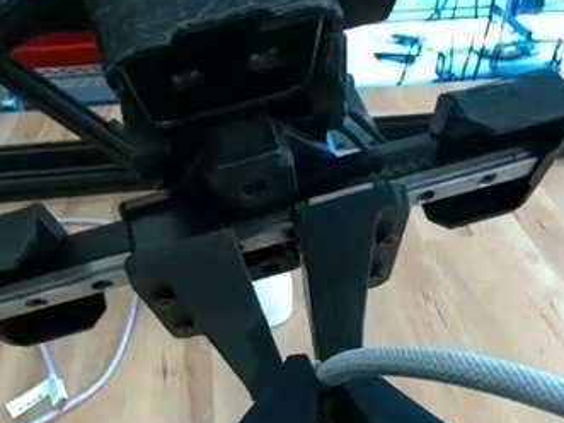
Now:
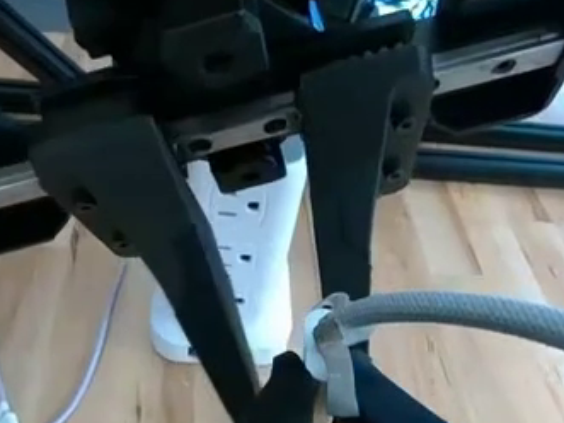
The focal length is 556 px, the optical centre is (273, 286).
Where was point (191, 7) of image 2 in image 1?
moved
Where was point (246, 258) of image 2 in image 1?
hidden
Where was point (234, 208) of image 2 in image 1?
hidden
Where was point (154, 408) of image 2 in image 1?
[178, 367]
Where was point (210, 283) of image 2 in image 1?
moved
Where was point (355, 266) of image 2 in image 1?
moved
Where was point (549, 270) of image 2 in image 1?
[539, 224]
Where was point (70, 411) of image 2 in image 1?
[107, 376]
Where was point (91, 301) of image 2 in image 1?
[122, 294]
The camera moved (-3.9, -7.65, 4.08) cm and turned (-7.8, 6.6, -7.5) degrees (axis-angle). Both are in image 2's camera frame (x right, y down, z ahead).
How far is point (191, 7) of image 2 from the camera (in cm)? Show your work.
Match in image 1: it moved, so can't triangulate
Depth by eye ≈ 11.5 cm
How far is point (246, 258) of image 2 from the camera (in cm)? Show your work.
Match in image 1: hidden, so can't triangulate
Depth by eye ≈ 28.3 cm
